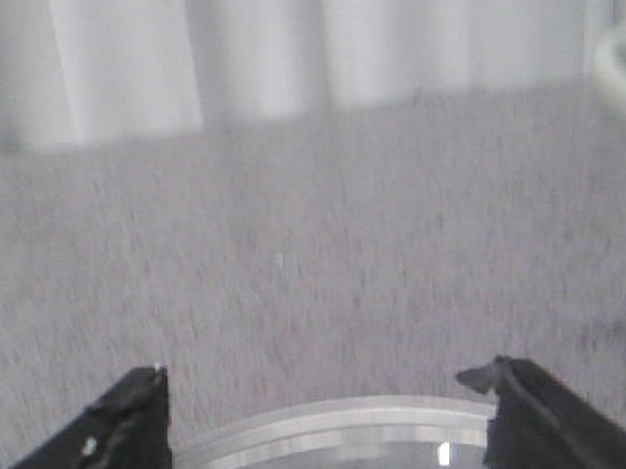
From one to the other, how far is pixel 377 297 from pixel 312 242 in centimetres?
6.6

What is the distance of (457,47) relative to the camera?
0.546m

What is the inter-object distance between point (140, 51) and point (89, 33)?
35mm

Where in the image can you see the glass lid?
(340, 437)

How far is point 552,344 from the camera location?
294 mm

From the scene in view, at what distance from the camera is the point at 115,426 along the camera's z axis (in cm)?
9.0

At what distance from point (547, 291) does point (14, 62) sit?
40.4cm

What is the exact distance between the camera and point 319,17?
0.546 metres

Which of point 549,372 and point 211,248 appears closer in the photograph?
point 549,372

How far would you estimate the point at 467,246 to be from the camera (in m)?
0.369

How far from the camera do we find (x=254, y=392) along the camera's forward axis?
0.958 ft

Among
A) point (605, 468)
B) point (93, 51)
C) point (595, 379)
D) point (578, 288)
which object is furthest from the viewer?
point (93, 51)

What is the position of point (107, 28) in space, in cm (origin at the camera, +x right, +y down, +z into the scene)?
(-14.1, -14.2, 53.0)

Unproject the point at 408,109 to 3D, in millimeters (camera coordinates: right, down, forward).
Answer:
(69, -90, 549)

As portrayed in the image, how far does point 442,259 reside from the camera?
1.185ft

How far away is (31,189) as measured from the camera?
50.0cm

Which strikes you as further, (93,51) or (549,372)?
(93,51)
